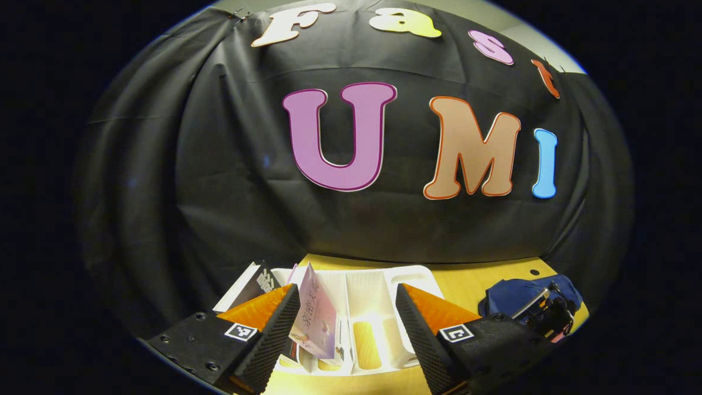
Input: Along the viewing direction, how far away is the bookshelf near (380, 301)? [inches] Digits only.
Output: 14.6
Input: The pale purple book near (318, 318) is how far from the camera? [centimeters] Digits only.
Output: 27.9
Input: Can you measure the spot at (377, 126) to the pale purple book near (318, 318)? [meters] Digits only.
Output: 0.470
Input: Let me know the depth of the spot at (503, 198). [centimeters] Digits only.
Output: 46.0
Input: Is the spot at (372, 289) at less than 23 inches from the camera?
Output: yes
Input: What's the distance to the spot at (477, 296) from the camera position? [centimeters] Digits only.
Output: 42.0
